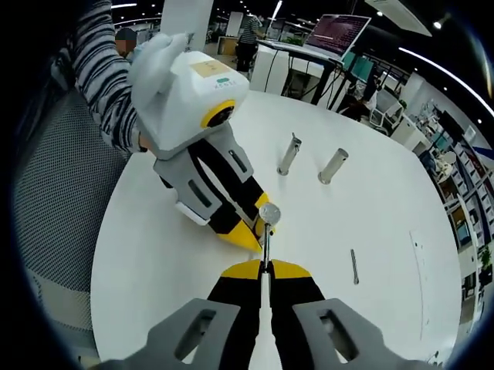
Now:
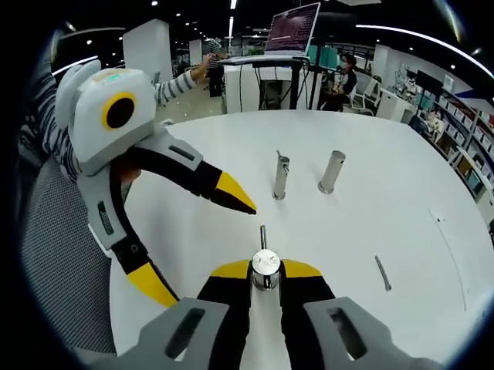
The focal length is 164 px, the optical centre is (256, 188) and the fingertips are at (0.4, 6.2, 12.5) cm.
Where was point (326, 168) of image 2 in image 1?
[329, 162]
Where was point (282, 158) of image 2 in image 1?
[295, 139]
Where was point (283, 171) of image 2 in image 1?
[294, 150]
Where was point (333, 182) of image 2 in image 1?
[331, 175]
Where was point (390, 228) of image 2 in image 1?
[370, 232]
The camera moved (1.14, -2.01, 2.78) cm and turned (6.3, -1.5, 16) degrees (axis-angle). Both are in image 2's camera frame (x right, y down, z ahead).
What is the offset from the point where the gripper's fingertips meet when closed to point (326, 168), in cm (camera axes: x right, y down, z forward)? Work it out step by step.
Match in image 1: (329, 162)
Lens distortion: small
Corrected for the turn = (329, 162) rotated by (-6.3, 1.5, -16) degrees = (325, 160)
Shift in y = 160 - 168 = -8 px, too small to triangulate
Depth ≈ 21.5 cm
Right of the camera ≈ 9.9 cm
Down from the camera ≈ -2.8 cm
Offset = (right, down, depth) - fingertips = (9.9, -2.8, 21.5) - (0.4, 6.2, 12.5) = (9.5, -9.0, 9.0) cm
Between the fingers? no
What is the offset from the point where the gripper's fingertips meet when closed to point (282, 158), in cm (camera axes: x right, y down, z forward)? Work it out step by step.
Match in image 1: (295, 139)
Lens distortion: small
Corrected for the turn = (295, 139) rotated by (-6.3, 1.5, -16) degrees = (286, 149)
Shift in y = 149 - 158 = -9 px, too small to triangulate
Depth ≈ 18.3 cm
Right of the camera ≈ 2.9 cm
Down from the camera ≈ -3.5 cm
Offset = (right, down, depth) - fingertips = (2.9, -3.5, 18.3) - (0.4, 6.2, 12.5) = (2.5, -9.7, 5.8) cm
Between the fingers? no
